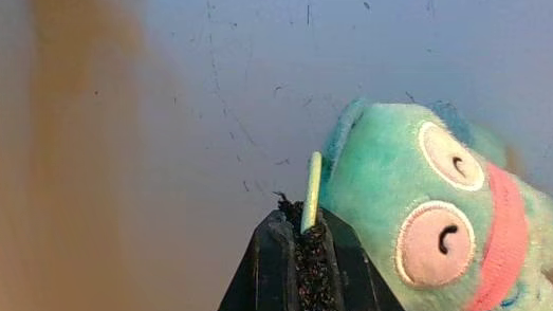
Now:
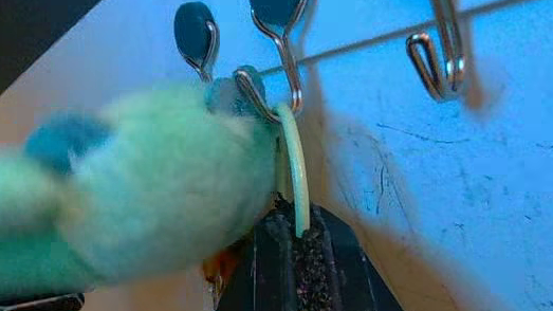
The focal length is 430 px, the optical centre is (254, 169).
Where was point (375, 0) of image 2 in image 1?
out of view
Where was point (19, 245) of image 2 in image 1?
out of view
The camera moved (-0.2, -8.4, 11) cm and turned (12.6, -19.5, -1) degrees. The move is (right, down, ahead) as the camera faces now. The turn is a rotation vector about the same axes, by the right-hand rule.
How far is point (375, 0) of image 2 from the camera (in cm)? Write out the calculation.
In image 1: out of view, so can't triangulate
Estimated depth: about 9.1 cm
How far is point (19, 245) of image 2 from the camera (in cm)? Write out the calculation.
In image 1: out of view, so can't triangulate
Estimated depth: about 9.2 cm
